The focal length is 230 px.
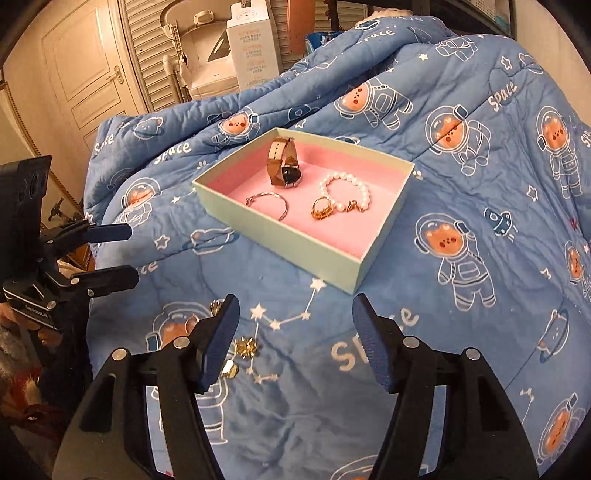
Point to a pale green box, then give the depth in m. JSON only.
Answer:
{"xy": [295, 243], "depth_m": 0.177}

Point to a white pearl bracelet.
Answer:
(345, 190)

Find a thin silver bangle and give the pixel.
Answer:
[267,204]

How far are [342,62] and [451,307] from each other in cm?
35.9

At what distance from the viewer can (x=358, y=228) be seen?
0.226 meters

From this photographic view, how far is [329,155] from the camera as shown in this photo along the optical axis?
27.8cm

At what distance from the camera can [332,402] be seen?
4.95 inches

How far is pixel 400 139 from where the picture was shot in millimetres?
278

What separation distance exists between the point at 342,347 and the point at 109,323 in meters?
0.228

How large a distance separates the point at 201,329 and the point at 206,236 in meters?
0.172

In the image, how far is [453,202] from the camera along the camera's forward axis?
0.234 meters

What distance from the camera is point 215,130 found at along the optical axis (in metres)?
0.329

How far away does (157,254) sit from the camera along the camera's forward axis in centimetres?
22.6

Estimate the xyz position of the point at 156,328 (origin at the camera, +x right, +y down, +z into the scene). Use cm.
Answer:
(-12.6, 8.3, 16.7)

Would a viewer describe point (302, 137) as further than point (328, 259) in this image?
Yes

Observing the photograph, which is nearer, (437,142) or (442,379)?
(442,379)

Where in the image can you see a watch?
[283,163]

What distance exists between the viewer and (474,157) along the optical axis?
22.4 centimetres

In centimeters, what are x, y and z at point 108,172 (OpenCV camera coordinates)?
(-32.6, -11.4, 28.5)

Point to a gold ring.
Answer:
(230,367)

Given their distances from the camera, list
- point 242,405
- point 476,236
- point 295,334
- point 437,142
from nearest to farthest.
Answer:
point 242,405
point 295,334
point 476,236
point 437,142

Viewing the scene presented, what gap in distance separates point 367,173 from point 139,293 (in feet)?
0.964
